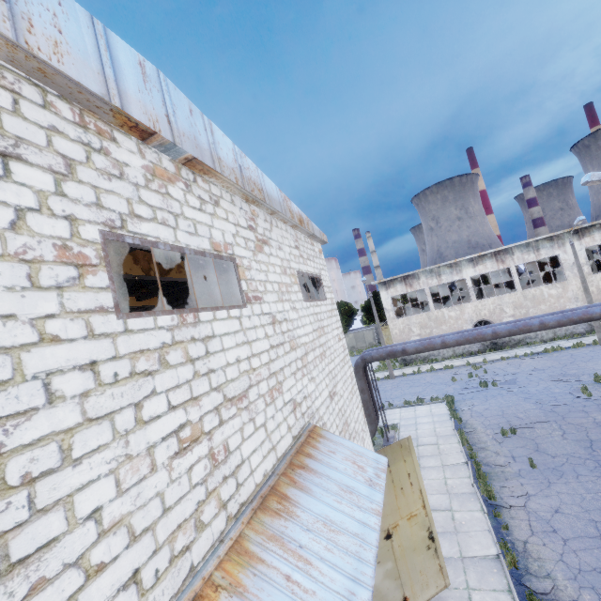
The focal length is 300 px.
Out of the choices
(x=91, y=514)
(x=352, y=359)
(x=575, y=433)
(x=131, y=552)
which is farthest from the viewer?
(x=352, y=359)

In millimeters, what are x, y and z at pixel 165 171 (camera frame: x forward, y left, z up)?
(4730, 2121, 2033)

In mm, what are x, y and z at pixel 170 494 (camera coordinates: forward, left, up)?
(3365, 1457, -2172)

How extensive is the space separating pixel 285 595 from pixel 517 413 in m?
18.2

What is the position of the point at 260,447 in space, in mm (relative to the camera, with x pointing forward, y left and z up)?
(5207, 692, -2547)

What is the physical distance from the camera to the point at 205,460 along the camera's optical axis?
13.0 ft

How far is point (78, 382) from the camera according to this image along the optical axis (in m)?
2.78

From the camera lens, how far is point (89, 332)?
2.99 m

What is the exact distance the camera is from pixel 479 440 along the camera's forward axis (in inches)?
584

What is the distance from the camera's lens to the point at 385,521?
7.36m

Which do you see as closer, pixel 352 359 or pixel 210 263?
pixel 210 263

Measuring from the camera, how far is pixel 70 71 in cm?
321

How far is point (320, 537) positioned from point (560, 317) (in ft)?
46.9

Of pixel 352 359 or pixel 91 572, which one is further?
pixel 352 359

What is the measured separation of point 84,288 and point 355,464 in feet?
19.0

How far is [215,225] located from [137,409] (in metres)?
3.56

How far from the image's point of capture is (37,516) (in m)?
2.28

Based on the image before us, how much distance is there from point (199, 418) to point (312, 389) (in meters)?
4.47

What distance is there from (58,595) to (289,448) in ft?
14.0

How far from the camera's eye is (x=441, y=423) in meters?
17.6

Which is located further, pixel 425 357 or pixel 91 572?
pixel 425 357

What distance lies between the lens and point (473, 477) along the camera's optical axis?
40.2 feet

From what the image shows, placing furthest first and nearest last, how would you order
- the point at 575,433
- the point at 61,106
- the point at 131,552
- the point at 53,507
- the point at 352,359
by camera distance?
the point at 352,359 → the point at 575,433 → the point at 61,106 → the point at 131,552 → the point at 53,507
